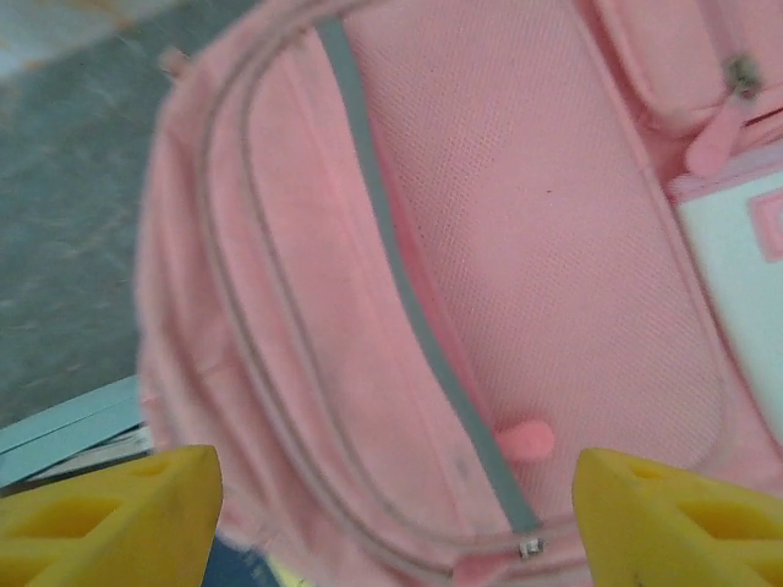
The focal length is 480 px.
- Would the pale mint case at (x=729, y=213) be on the left or right hand side of a person facing the camera head-on?
- left
- Should someone behind the camera, looking the same way, grab the pale mint case at (x=729, y=213) with their right or left hand to avoid reaching across their body?
- right
